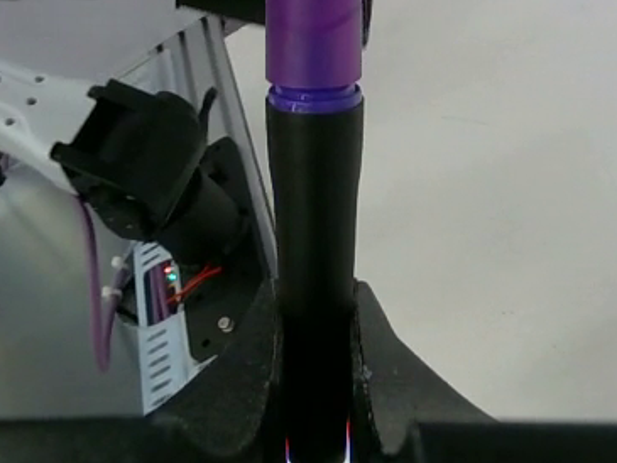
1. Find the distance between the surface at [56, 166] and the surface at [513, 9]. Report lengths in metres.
0.356m.
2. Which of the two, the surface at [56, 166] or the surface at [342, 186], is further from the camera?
The surface at [56, 166].
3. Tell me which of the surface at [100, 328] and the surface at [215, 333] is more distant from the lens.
The surface at [100, 328].
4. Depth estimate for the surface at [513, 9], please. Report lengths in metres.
0.506m.
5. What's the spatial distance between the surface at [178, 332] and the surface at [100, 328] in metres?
0.082m.
